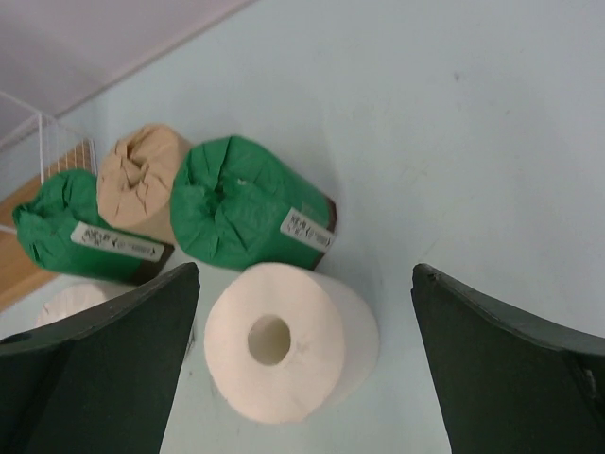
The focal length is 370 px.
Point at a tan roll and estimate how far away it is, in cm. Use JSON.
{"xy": [139, 169], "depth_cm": 34.2}
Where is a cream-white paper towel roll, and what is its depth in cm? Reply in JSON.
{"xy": [290, 336], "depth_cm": 24.8}
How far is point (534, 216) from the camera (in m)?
0.295
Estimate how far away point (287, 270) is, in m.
0.261
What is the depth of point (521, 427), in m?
0.074
